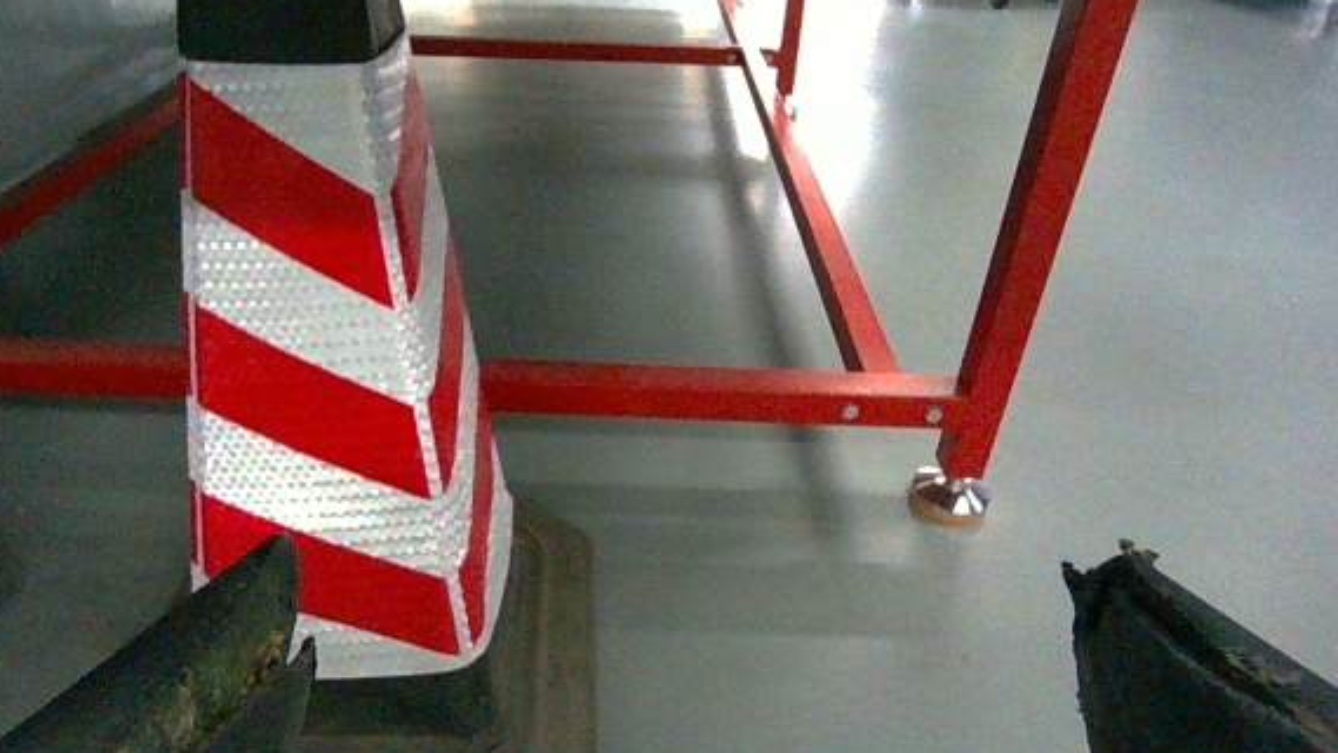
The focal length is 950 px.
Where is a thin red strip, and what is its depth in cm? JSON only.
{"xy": [248, 175], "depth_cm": 50.1}
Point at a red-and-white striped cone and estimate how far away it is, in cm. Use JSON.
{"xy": [337, 412], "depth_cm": 55.9}
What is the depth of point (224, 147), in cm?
49.4
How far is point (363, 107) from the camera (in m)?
0.492
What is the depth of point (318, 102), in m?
0.487
